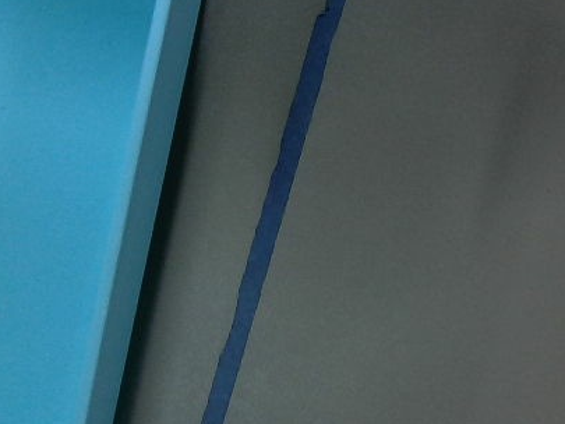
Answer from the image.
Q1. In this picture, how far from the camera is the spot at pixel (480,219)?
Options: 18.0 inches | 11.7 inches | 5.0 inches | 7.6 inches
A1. 11.7 inches

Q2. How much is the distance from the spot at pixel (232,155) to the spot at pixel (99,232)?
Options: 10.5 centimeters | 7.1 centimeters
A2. 7.1 centimeters

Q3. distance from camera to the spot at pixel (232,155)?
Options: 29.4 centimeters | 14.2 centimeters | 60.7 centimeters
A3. 29.4 centimeters

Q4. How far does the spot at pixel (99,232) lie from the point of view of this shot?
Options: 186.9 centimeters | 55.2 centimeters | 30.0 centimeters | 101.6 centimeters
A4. 30.0 centimeters

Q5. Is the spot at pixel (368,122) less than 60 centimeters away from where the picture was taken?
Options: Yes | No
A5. Yes

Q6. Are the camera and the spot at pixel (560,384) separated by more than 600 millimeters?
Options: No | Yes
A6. No

